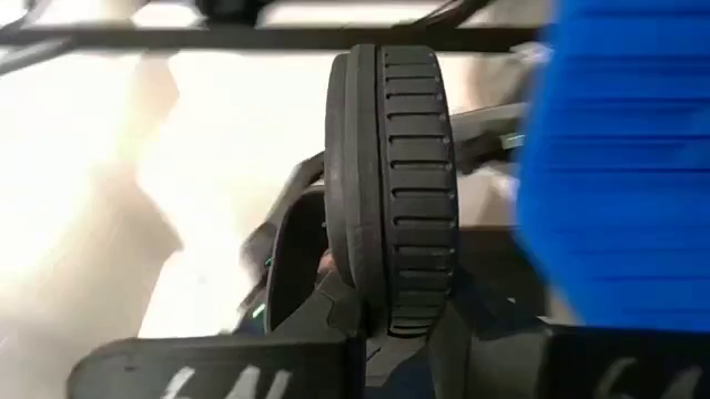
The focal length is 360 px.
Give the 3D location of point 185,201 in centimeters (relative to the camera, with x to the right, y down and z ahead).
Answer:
(-136.6, 1.2, 277.9)

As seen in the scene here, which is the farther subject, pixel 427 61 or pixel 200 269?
pixel 200 269

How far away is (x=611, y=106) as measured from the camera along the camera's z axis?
12.02 inches

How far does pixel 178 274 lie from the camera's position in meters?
3.104

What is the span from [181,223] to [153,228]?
216 mm

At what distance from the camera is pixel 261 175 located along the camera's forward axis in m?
2.655

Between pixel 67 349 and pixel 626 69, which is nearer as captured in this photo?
pixel 626 69

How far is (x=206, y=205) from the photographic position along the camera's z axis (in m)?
2.804

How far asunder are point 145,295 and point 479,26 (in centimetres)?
317.5

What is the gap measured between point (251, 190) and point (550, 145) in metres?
2.557

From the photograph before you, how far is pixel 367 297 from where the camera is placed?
72mm

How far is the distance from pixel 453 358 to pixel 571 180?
1.078ft

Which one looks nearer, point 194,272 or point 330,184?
point 330,184

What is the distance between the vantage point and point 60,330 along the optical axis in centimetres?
208.3

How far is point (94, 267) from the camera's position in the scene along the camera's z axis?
2327 mm

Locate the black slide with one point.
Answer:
[382,316]

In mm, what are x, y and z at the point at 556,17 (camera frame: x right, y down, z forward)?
(147, -139, 271)

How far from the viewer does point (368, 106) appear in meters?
0.082
